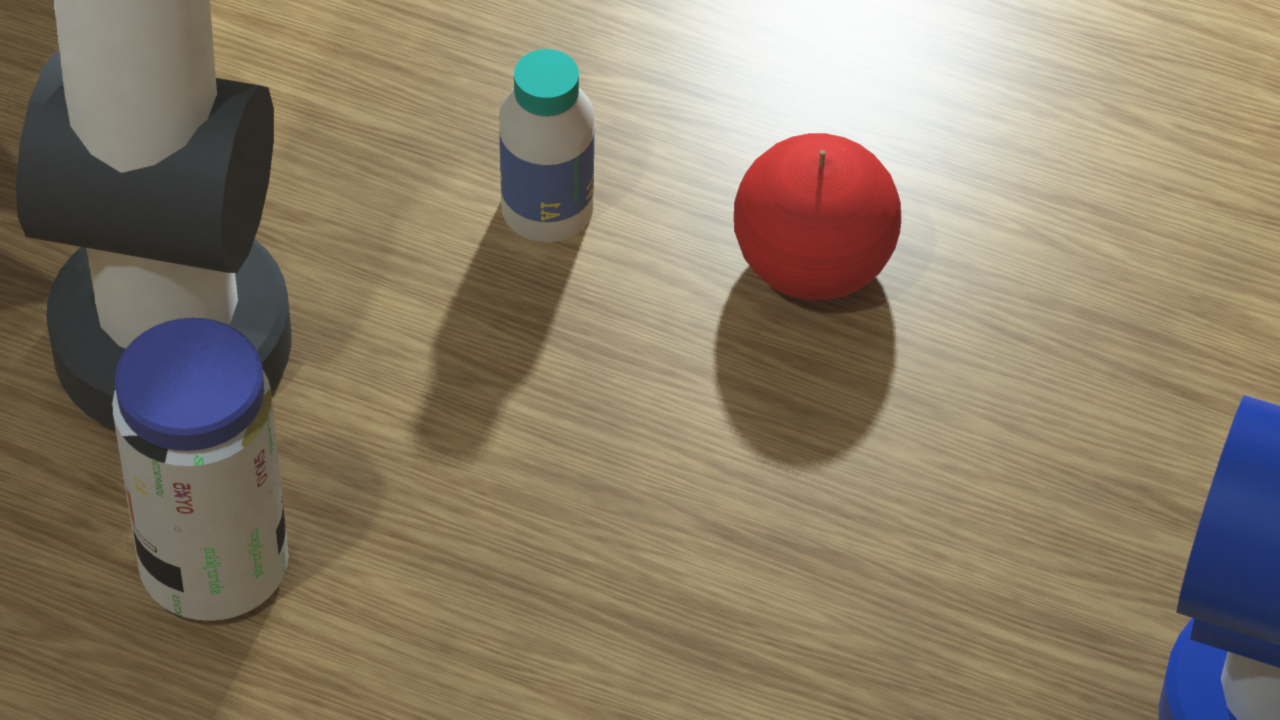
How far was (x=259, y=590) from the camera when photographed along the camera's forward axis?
1650 millimetres

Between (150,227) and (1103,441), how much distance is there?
0.45 m

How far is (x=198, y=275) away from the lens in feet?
5.47

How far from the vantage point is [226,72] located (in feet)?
6.08

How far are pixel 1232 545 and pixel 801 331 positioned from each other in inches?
17.87

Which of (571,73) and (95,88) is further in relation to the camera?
(571,73)

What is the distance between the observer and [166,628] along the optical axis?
1.66 m

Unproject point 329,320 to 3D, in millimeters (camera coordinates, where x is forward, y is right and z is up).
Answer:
(1762, -146, 19)

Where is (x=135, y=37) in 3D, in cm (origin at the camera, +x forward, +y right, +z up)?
(154.5, -20.8, 13.3)

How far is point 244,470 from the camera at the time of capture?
1577mm

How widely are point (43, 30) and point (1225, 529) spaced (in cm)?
76.9

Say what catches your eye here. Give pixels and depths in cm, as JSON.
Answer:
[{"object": "jar", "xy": [201, 468], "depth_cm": 156.2}]

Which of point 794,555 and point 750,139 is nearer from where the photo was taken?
point 794,555

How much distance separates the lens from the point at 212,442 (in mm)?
1554

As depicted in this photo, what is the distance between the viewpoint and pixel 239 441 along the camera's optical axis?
156.4 centimetres

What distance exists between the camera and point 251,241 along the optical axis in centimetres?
166.7

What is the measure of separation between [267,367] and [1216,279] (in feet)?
1.48

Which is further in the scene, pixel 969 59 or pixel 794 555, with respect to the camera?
pixel 969 59
